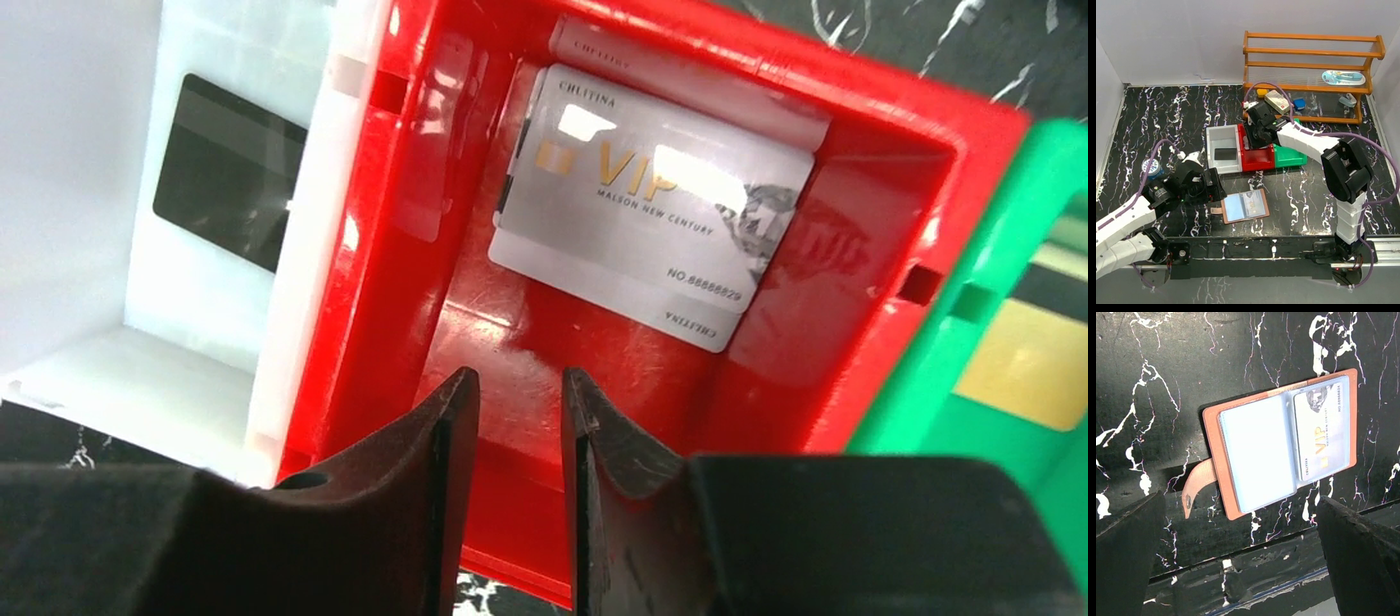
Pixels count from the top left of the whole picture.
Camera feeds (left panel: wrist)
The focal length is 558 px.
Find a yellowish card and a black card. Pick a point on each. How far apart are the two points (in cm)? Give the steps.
Yellowish card: at (1027, 366), depth ≈ 18.2 cm
Black card: at (231, 173), depth ≈ 19.8 cm
Difference across the image ≈ 28.1 cm
Depth difference = 19.8 − 18.2 = 1.6 cm
Distance = √(difference across the image² + depth difference²) = √(28.1² + 1.6²) = 28.1 cm
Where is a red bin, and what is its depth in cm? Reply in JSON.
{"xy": [898, 167], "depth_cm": 12.2}
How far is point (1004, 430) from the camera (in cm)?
18.9
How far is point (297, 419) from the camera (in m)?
0.13
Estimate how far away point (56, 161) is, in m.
0.17
